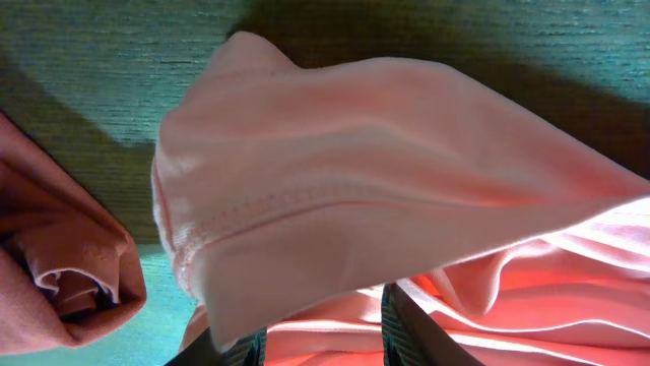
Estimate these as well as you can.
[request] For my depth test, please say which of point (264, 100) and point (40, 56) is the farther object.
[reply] Point (40, 56).
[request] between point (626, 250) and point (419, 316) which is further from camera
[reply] Point (626, 250).
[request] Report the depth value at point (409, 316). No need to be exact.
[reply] 7 centimeters.
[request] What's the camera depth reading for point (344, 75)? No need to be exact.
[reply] 8 centimeters.
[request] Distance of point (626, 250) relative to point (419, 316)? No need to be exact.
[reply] 9 centimeters.
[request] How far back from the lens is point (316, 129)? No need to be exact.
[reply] 7 centimeters.
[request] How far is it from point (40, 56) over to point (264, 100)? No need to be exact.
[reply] 8 centimeters.
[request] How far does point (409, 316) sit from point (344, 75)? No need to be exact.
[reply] 6 centimeters.
